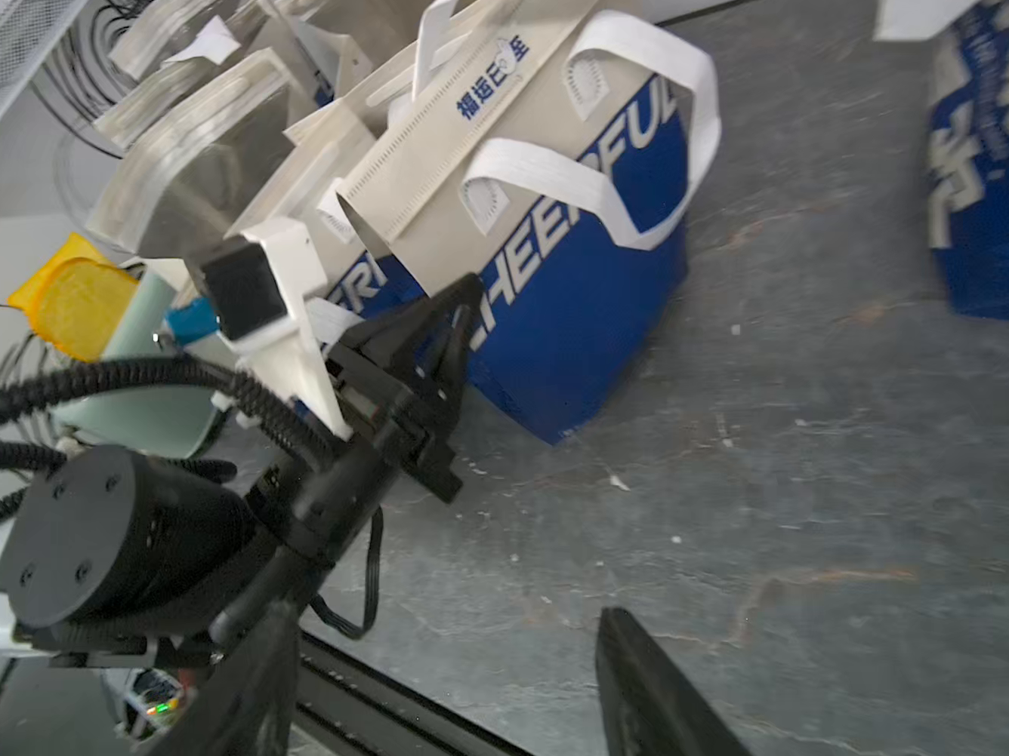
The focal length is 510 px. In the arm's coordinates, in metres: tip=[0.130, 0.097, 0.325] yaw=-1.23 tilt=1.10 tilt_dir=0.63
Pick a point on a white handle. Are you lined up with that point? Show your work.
White handle: at (514, 162)
Where the gripper would land if lowered straight down: (693, 672)
Gap right in the image ≈ -0.001 m
Gap up in the image ≈ 0.192 m
Image right, in the arm's axes = (cos(yaw), sin(yaw)) = (cos(-1.23), sin(-1.23)) = (0.334, -0.942)
Image up, in the arm's axes = (-sin(yaw), cos(yaw)) = (0.942, 0.334)
Move = gap right × image right + gap up × image up = -0.001 × (0.334, -0.942) + 0.192 × (0.942, 0.334) = (0.181, 0.065) m
New position = tip + move = (0.130, 0.097) + (0.181, 0.065) = (0.311, 0.162) m
Distance to move = √(0.181² + 0.065²) = 0.192 m
Lined up (within 0.02 m)? 0.192 ≥ 0.02, so no
